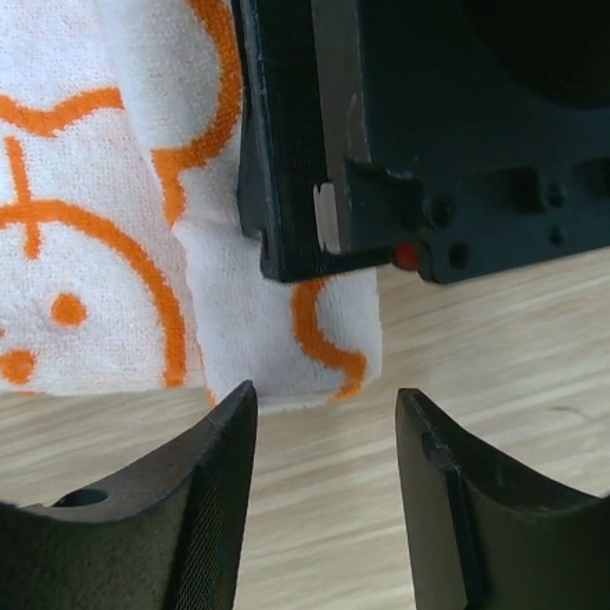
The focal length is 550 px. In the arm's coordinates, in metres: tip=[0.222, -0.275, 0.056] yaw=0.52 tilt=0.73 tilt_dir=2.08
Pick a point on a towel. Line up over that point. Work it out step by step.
Towel: at (88, 266)
Going straight down, the gripper lands at: (331, 387)
Error right in the picture ≈ -0.079 m
Error up in the picture ≈ 0.036 m
Picture right, in the arm's axes = (cos(yaw), sin(yaw)) = (cos(0.52), sin(0.52)) = (0.868, 0.497)
Picture up, in the arm's axes = (-sin(yaw), cos(yaw)) = (-0.497, 0.868)
Move = error right × picture right + error up × picture up = -0.079 × (0.868, 0.497) + 0.036 × (-0.497, 0.868) = (-0.086, -0.008) m
New position = tip + move = (0.222, -0.275) + (-0.086, -0.008) = (0.136, -0.283) m
Length of the move = √((-0.086)² + (-0.008)²) = 0.086 m
Lined up already (within 0.02 m)? 0.086 ≥ 0.02, so no
